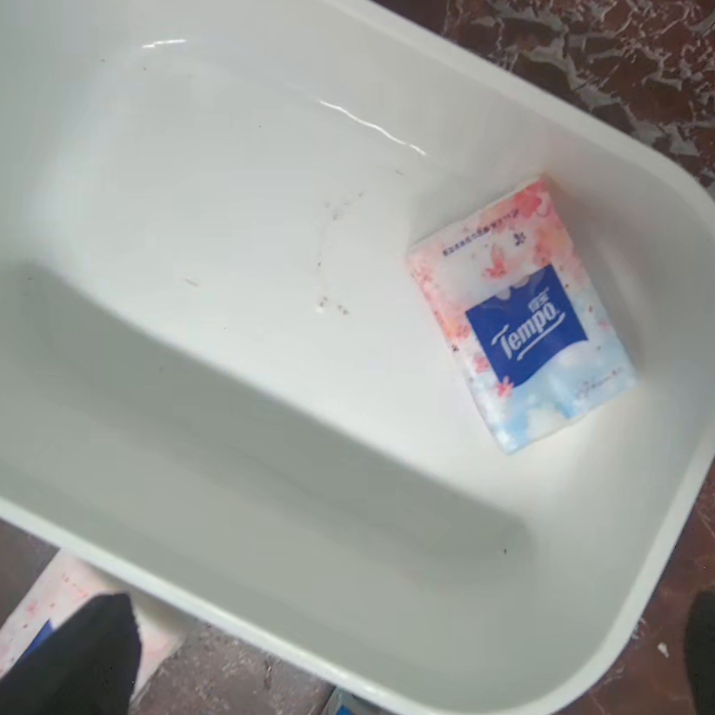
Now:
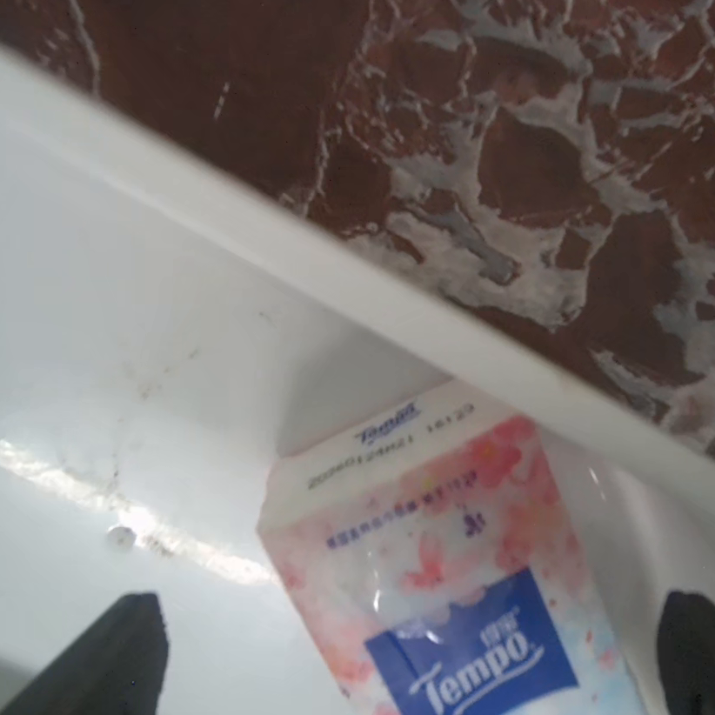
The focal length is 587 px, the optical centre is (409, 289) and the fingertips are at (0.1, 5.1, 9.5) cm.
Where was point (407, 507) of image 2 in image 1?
[483, 230]
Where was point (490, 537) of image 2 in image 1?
[528, 246]
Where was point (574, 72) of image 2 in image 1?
[558, 32]
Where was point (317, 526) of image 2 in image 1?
[437, 244]
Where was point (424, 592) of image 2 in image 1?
[495, 280]
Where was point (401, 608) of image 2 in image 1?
[484, 290]
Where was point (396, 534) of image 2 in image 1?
[478, 246]
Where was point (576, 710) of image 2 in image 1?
[588, 356]
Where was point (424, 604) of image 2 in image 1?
[495, 287]
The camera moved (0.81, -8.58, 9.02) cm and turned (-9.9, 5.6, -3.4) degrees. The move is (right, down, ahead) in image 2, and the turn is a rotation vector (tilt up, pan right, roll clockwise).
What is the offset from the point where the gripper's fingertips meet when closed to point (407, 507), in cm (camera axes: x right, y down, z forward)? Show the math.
Same point in image 1: (483, 230)
Lens distortion: small
Corrected for the turn = (483, 230) rotated by (9.9, -5.6, 3.4) degrees = (433, 129)
Shift in y = 129 - 507 = -378 px
Pixels from centre = 129 - 289 = -160 px
Depth = (focal length * move down - pixels from centre * move ahead) / shift = (587 * (-8.58) - (-160) * 9.02) / (-378) = (-5036.46 - (-1443.2)) / (-378) = -3593.26 / (-378) = 9.5 cm
Right of the camera ~ 0.0 cm
Down from the camera ~ 3.3 cm
Offset = (right, down, depth) - fingertips = (0.0, 3.3, 9.5) - (0.1, 5.1, 9.5) = (-0.1, -1.8, 0.0) cm
Is that point where the fingertips would close? maybe
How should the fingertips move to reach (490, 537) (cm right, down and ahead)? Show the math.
Same point in image 1: (528, 246)
Lens distortion: small
Corrected for the turn = (528, 246) rotated by (9.9, -5.6, 3.4) degrees = (477, 149)
Shift in y = 149 - 537 = -388 px
Pixels from centre = 149 - 289 = -140 px
Depth = (focal length * move down - pixels from centre * move ahead) / shift = (587 * (-8.58) - (-140) * 9.02) / (-388) = (-5036.46 - (-1262.8)) / (-388) = -3773.66 / (-388) = 9.7 cm
Right of the camera ~ 1.3 cm
Down from the camera ~ 3.9 cm
Offset = (right, down, depth) - fingertips = (1.3, 3.9, 9.7) - (0.1, 5.1, 9.5) = (1.2, -1.2, 0.2) cm
Is that point where the fingertips would close? maybe
